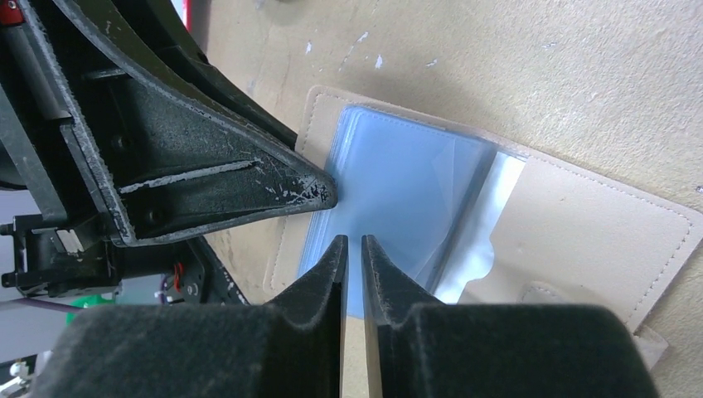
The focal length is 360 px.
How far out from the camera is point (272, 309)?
1.33 inches

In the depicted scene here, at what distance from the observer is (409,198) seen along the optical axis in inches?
5.80

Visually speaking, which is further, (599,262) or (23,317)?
(23,317)

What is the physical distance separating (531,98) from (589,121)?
0.078 feet

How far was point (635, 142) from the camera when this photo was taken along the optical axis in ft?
0.397

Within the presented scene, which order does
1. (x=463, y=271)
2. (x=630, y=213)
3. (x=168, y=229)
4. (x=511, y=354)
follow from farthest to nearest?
(x=463, y=271), (x=168, y=229), (x=630, y=213), (x=511, y=354)

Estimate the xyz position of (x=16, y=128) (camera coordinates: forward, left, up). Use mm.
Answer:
(114, 110, 25)

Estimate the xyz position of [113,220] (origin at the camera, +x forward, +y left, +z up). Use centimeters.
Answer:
(13.4, 9.2, -0.6)

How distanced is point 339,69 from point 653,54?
6.27 inches

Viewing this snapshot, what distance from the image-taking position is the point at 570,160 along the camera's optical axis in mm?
135

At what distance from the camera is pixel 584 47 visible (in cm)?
13.0

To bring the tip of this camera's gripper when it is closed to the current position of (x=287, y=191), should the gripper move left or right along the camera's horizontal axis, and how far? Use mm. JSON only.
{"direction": "left", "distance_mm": 26}

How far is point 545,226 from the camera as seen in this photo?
0.143 meters

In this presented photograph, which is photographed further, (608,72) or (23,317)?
(23,317)

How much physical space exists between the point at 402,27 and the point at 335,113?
0.260 feet

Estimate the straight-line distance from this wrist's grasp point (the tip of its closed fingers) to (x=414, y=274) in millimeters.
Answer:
32

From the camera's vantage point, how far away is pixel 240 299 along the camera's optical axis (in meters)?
0.338

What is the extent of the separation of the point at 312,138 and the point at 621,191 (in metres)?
0.115

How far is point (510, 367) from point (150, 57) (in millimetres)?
140

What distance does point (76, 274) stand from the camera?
1.097ft

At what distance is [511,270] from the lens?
6.04 inches

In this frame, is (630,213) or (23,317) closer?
(630,213)

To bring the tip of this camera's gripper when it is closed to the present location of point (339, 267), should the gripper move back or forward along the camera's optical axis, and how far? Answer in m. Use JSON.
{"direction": "back", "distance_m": 0.043}

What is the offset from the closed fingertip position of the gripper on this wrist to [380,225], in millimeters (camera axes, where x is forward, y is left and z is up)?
(2, -11, 7)

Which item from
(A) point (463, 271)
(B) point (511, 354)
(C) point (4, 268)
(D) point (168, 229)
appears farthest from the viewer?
(C) point (4, 268)

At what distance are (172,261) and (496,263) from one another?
0.385 m

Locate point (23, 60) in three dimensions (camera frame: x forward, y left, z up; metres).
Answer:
(0.113, 0.106, 0.046)
